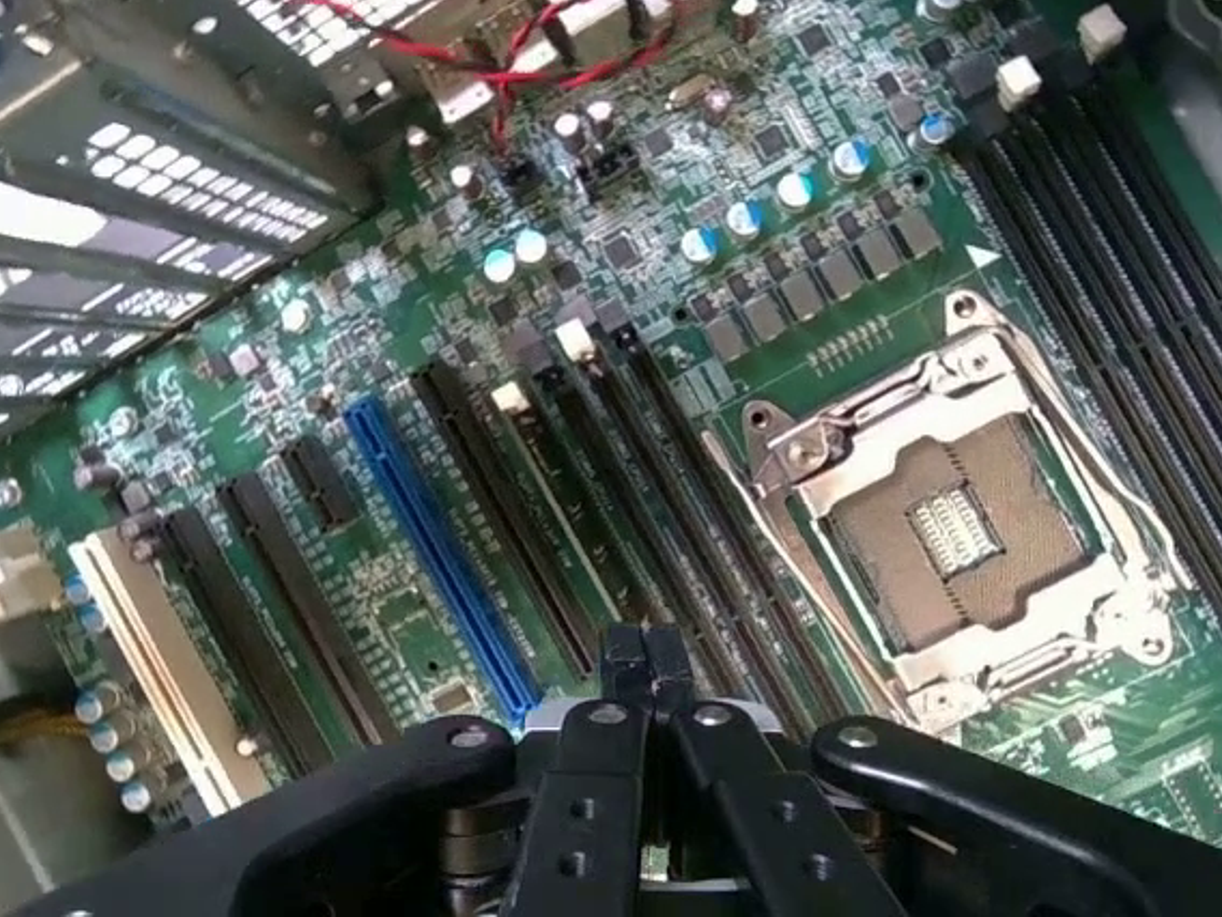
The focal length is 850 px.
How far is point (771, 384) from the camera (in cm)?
21.2
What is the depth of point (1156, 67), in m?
0.20
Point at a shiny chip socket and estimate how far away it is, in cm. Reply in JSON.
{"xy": [954, 541], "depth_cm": 20.7}
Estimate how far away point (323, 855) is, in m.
0.08
